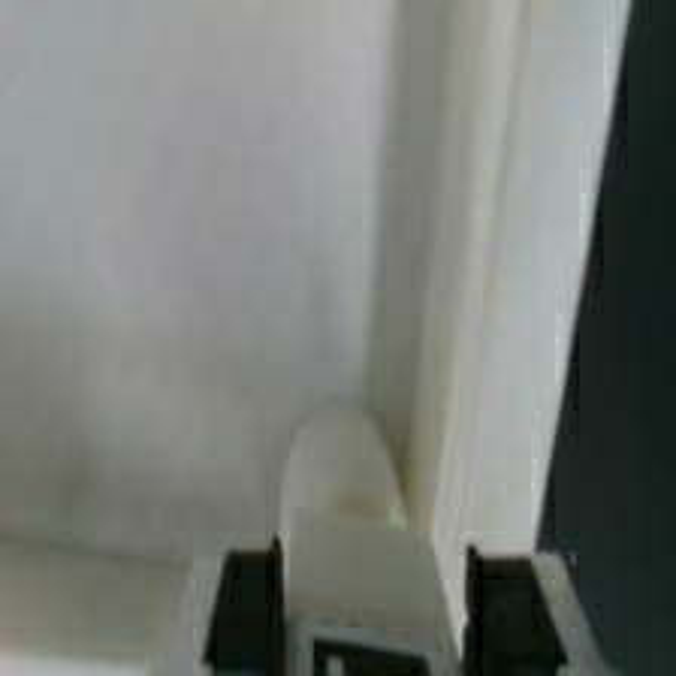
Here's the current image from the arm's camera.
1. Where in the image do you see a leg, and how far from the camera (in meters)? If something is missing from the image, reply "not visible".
336,457, 0.120 metres
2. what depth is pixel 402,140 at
0.126 metres
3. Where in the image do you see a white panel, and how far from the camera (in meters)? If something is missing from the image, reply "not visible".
182,273, 0.126 metres
